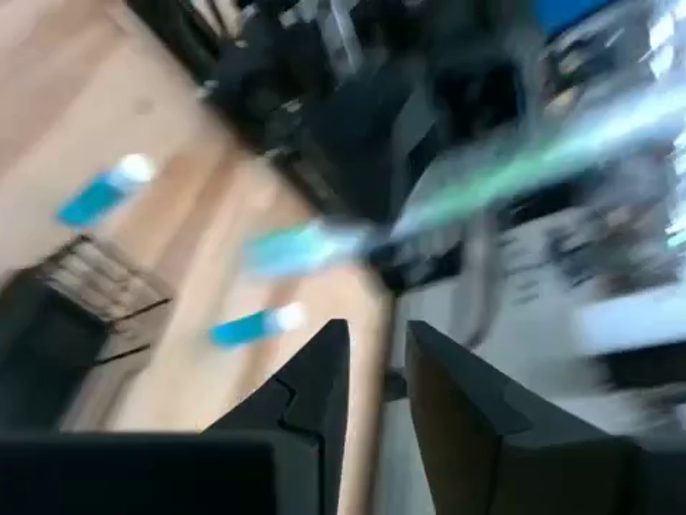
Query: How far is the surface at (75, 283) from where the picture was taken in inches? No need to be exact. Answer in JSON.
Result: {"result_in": 14}
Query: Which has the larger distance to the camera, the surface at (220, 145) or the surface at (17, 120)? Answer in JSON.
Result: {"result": "surface at (220, 145)"}
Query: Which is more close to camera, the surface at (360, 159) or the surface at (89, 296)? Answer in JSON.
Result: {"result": "surface at (360, 159)"}
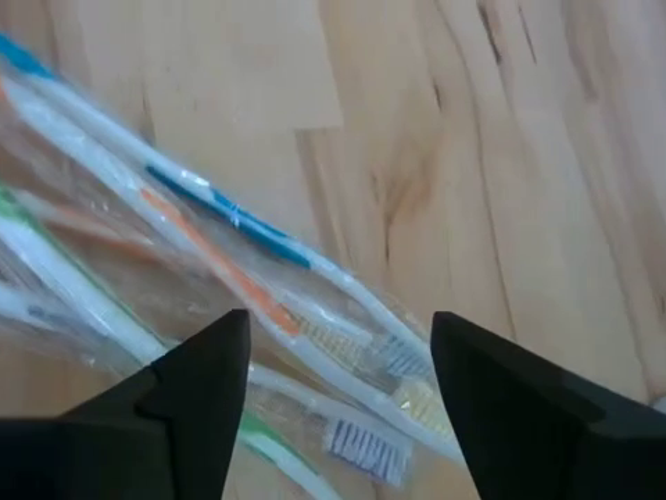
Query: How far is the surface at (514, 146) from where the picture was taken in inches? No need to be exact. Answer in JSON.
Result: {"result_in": 8}
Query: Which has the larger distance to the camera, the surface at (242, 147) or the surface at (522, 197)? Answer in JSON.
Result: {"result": "surface at (522, 197)"}
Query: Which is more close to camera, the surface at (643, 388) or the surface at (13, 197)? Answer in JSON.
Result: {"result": "surface at (13, 197)"}
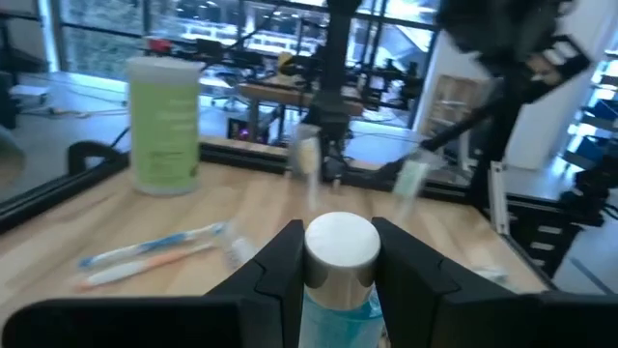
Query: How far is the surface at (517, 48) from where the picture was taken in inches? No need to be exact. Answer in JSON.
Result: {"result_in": 10}
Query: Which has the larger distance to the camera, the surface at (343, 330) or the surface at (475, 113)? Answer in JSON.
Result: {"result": "surface at (475, 113)"}
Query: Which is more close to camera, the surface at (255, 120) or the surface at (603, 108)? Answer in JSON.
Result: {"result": "surface at (255, 120)"}
